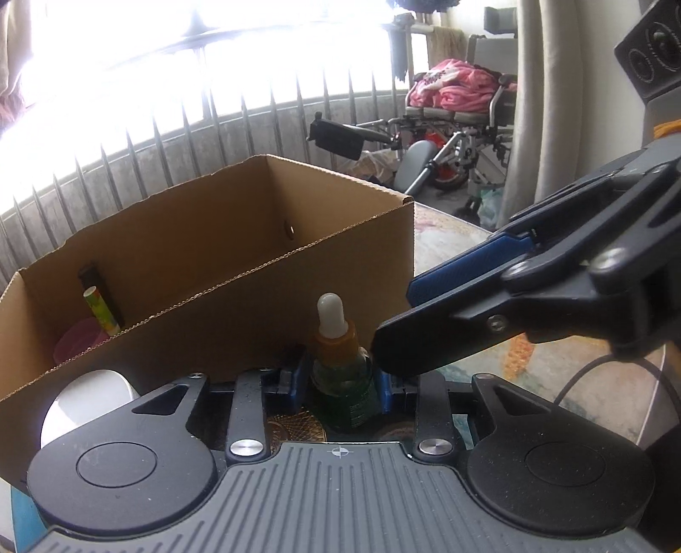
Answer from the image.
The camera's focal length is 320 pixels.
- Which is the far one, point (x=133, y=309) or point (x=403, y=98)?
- Point (x=403, y=98).
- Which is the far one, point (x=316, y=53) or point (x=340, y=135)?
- Point (x=316, y=53).
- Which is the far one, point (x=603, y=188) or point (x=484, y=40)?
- Point (x=484, y=40).
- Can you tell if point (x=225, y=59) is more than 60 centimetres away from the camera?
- Yep
